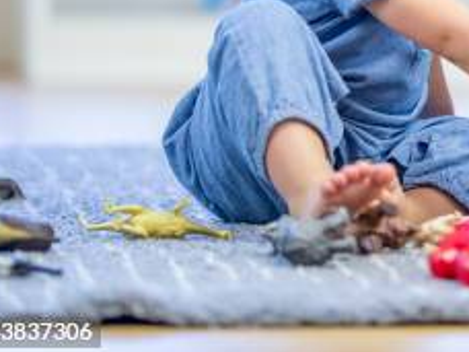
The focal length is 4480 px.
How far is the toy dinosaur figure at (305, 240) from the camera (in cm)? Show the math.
Edges: (266, 238), (354, 226)
True size ≈ 6.8 cm
Size in the image = √((354 - 266)² + (238 - 226)²) = 89 px
Distance from the camera = focal length · true size / size in the image = 4480 · 6.8 / 89 = 342.3 cm
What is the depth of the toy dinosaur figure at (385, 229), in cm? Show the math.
Edges: (354, 225), (416, 225)
True size ≈ 4.9 cm
Size in the image = 416 - 354 = 62 px
Distance from the camera = focal length · true size / size in the image = 4480 · 4.9 / 62 = 354.1 cm
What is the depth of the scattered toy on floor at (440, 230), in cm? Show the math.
Edges: (418, 247), (456, 213)
True size ≈ 4.0 cm
Size in the image = √((456 - 418)² + (247 - 213)²) = 51 px
Distance from the camera = focal length · true size / size in the image = 4480 · 4.0 / 51 = 351.4 cm
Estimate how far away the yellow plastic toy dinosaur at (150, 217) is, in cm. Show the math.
Edges: (90, 230), (228, 230)
True size ≈ 10.9 cm
Size in the image = 228 - 90 = 138 px
Distance from the camera = focal length · true size / size in the image = 4480 · 10.9 / 138 = 353.9 cm
